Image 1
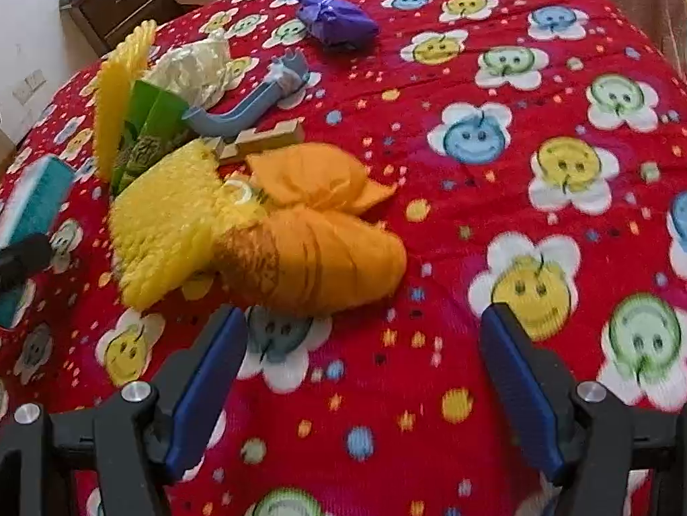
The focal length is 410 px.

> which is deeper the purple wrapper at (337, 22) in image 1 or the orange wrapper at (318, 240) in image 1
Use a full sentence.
Of the purple wrapper at (337, 22) in image 1 and the orange wrapper at (318, 240) in image 1, the more remote from the camera is the purple wrapper.
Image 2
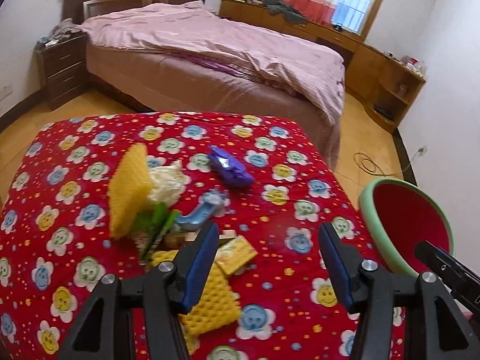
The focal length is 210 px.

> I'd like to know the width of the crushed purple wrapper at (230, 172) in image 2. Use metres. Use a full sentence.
For the crushed purple wrapper at (230, 172) in image 2, the width is 0.034 m.
